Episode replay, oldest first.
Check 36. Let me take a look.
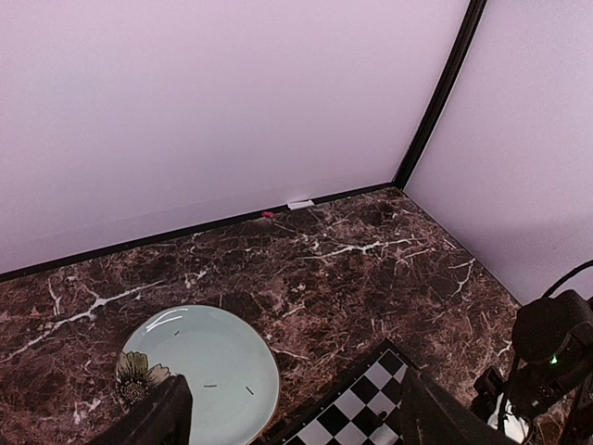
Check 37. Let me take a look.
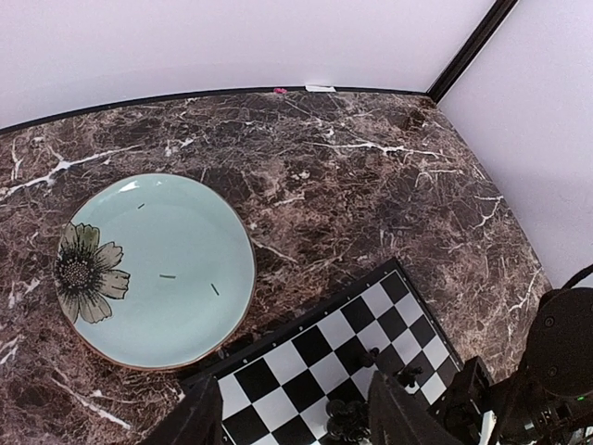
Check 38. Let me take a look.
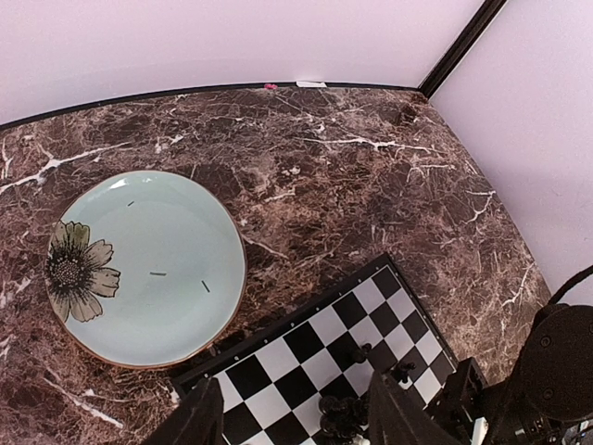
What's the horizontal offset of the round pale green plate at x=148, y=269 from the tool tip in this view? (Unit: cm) Left 13.7 centimeters.
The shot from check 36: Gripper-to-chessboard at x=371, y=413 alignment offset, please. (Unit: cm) Right 10.1 centimeters, down 27.1 centimeters.
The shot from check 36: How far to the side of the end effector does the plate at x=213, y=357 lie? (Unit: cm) Left 9.8 centimeters.
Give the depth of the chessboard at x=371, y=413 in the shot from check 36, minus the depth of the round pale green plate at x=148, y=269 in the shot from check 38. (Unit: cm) 6.2 centimeters.
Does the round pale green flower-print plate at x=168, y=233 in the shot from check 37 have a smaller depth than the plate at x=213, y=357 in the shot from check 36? Yep.
